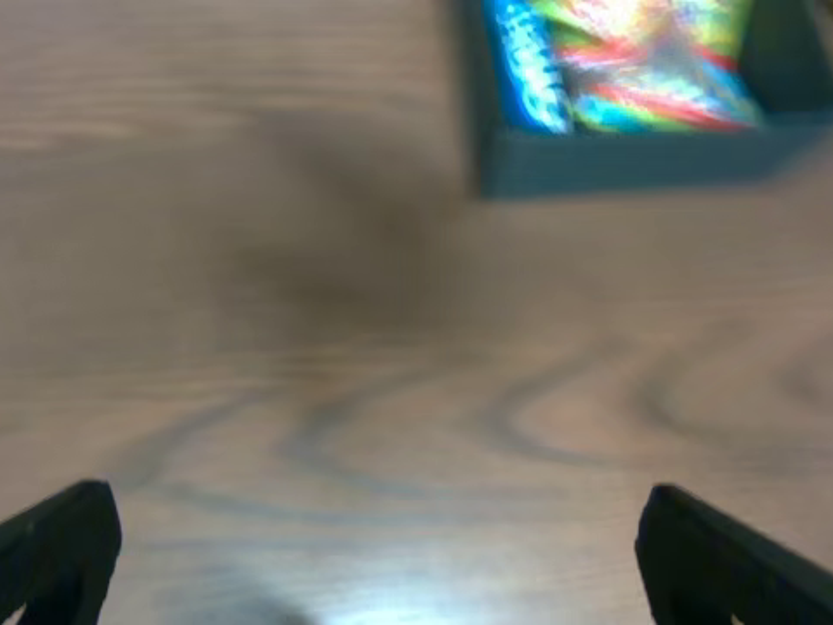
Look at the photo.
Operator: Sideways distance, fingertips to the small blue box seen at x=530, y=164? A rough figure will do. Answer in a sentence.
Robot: The left-right offset of the small blue box seen at x=530, y=164 with respect to the end effector is 4 in to the right.
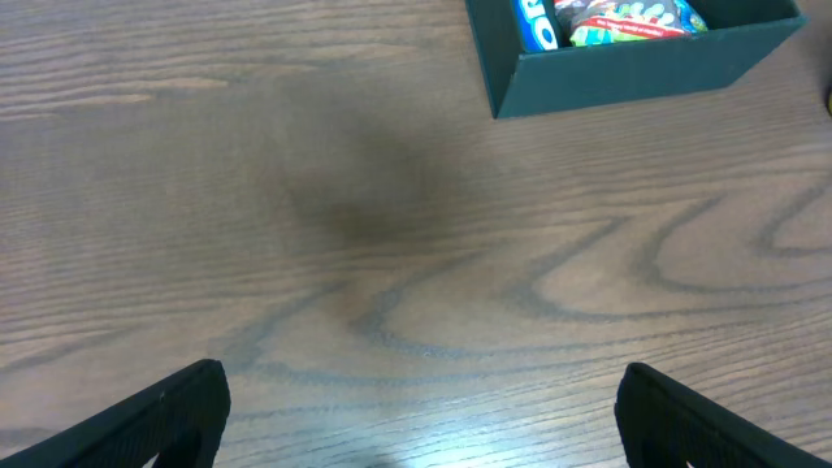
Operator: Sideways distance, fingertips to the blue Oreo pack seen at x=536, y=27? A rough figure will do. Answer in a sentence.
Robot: The left-right offset of the blue Oreo pack seen at x=536, y=27 with respect to the end effector is 3 in to the right.
